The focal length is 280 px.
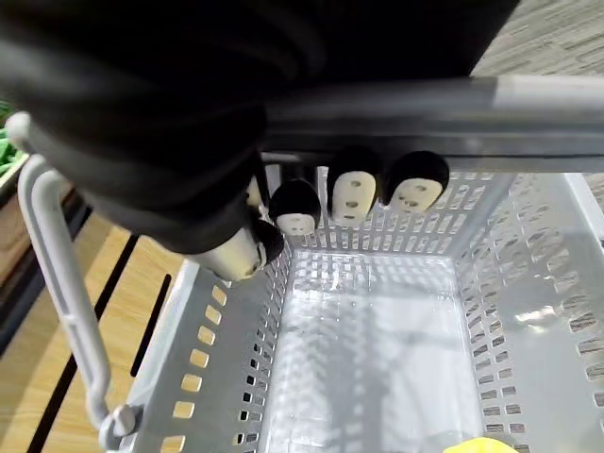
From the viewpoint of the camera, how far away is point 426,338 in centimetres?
31.7

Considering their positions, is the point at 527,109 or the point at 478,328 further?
the point at 478,328

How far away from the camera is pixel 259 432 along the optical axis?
0.927 ft

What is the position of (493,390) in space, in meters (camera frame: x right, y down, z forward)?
(0.181, 0.140, 0.260)

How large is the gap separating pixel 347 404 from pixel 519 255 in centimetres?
21.2

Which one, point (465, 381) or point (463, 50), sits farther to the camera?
point (465, 381)

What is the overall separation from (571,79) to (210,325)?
8.09 inches

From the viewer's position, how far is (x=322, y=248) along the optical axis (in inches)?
15.37

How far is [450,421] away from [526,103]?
31.1 cm

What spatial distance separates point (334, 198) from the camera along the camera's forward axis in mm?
88

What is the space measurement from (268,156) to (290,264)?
0.299 meters

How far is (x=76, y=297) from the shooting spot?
104 millimetres

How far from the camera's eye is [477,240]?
29.7 cm

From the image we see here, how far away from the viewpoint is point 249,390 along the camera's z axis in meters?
0.263

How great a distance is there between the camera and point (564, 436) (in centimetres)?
17.1

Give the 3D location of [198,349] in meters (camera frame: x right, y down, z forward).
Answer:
(-0.062, 0.073, 0.184)

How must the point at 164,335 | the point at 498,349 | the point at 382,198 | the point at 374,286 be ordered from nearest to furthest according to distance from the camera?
the point at 382,198, the point at 164,335, the point at 498,349, the point at 374,286

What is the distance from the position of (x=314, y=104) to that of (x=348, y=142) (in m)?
0.014

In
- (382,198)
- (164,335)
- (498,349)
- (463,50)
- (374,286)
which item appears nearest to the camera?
(463,50)

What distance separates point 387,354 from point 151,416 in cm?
24.7

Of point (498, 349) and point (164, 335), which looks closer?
point (164, 335)

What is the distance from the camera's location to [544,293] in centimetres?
20.1

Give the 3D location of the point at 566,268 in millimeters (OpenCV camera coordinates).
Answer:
(174, 20, 181)
